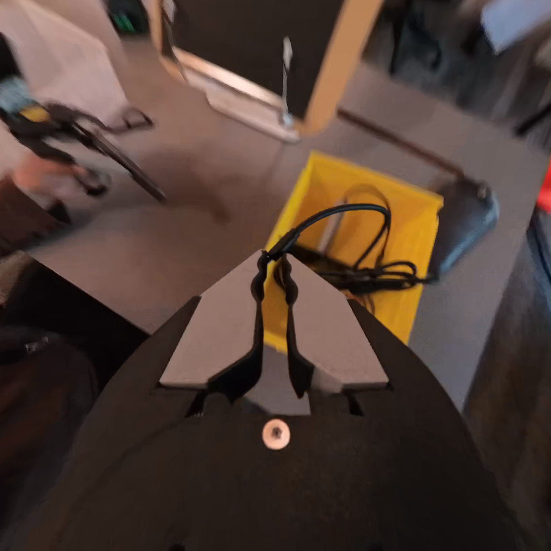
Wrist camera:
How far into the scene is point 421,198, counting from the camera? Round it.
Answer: Around 35 cm.
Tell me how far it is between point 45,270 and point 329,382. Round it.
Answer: Around 73 cm.
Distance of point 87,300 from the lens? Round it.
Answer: Around 53 cm.
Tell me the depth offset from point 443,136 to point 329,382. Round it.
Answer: Around -44 cm.
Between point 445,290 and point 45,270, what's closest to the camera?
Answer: Point 445,290.
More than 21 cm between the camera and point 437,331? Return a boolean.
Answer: True
